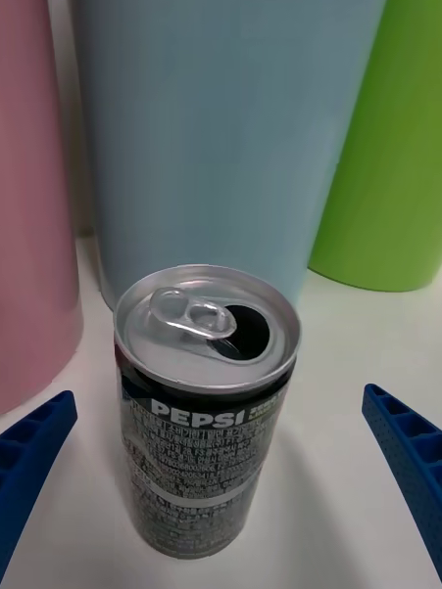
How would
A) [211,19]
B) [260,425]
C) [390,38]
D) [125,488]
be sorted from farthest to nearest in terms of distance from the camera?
1. [390,38]
2. [125,488]
3. [211,19]
4. [260,425]

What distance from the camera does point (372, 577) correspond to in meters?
0.148

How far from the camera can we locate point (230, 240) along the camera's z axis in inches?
7.99

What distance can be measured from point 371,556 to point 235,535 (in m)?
0.056

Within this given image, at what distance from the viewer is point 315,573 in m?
0.148

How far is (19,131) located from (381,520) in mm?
217

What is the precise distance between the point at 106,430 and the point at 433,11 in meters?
0.280

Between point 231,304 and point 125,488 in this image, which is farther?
point 125,488

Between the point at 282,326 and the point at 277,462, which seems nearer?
the point at 282,326

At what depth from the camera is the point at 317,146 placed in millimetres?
187

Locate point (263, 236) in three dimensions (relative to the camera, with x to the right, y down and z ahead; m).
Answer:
(0.023, -0.031, 0.207)

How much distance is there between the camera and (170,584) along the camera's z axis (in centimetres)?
14.2

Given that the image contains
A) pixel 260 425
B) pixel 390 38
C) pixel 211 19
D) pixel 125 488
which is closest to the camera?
pixel 260 425

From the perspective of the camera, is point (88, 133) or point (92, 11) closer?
point (92, 11)

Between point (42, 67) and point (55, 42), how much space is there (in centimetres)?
12.5

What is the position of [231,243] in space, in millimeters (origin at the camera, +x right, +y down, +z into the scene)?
(6, -27, 204)

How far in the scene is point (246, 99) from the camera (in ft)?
0.523

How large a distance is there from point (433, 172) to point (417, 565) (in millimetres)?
223

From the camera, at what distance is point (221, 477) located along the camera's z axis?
113mm

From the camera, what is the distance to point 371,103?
0.238 m

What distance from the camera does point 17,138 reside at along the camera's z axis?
0.465ft

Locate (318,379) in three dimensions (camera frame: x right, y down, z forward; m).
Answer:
(0.059, 0.051, 0.232)

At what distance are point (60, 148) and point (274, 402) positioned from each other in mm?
149
